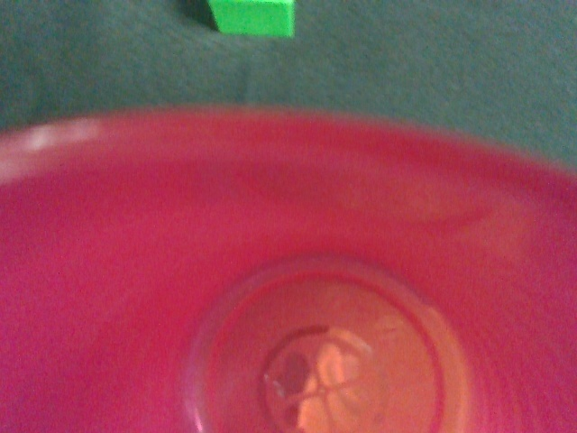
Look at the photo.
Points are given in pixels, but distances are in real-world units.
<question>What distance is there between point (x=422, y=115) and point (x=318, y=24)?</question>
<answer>approx. 5.8 centimeters</answer>
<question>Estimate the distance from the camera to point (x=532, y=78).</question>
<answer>approx. 23.1 centimeters</answer>
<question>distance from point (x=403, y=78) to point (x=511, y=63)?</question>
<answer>approx. 4.5 centimeters</answer>
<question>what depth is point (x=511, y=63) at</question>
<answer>approx. 23.2 centimeters</answer>
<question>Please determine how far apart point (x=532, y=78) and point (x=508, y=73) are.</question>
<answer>approx. 1.0 centimeters</answer>
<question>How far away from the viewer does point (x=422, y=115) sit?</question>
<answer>approx. 23.3 centimeters</answer>
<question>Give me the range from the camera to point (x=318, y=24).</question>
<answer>approx. 23.4 centimeters</answer>
